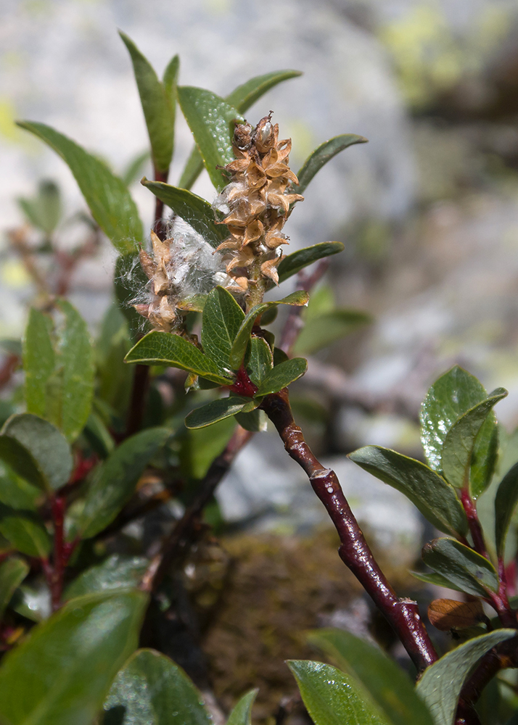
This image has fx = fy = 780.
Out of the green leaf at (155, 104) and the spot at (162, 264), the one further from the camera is the green leaf at (155, 104).
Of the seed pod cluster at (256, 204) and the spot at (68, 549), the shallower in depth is the seed pod cluster at (256, 204).
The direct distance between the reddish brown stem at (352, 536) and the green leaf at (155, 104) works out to 8.7 cm.
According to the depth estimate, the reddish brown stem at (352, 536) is 11.5 cm from the camera.
